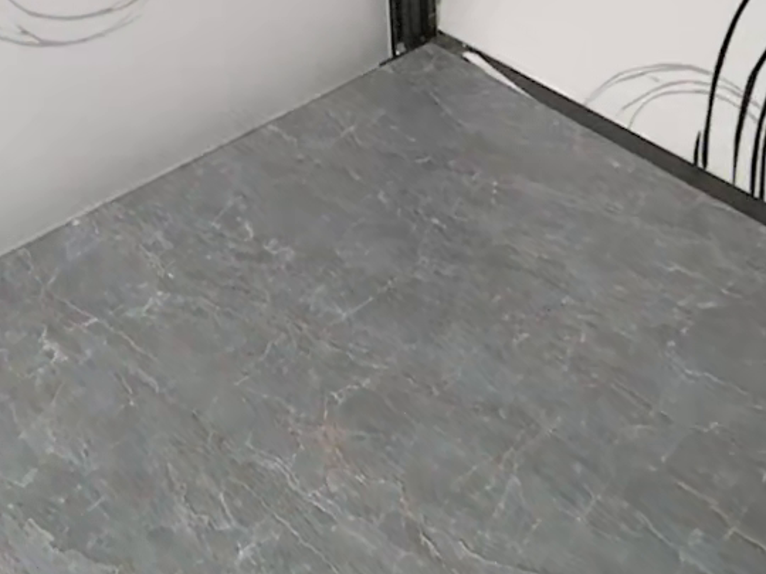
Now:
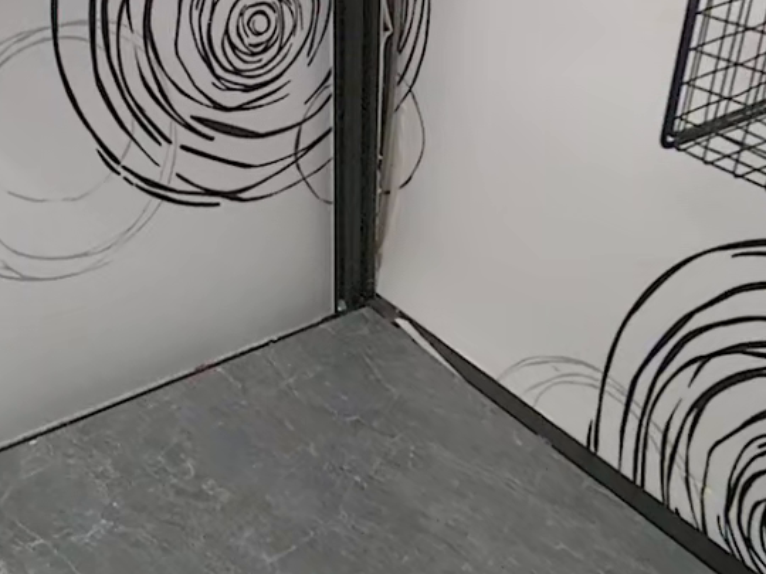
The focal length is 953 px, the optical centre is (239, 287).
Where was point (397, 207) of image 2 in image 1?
out of view
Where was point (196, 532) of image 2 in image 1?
[261, 294]
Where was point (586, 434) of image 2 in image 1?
[693, 149]
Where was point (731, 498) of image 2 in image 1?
out of view
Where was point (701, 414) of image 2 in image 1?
out of view
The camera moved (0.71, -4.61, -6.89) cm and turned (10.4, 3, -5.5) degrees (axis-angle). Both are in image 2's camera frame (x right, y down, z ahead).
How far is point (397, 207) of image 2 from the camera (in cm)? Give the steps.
Match in image 1: out of view, so can't triangulate
Estimated depth ≈ 88.0 cm
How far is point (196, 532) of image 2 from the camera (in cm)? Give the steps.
Match in image 1: (261, 294)
Lens distortion: small, but non-square pixels can throw off triangulation
Estimated depth ≈ 64.7 cm
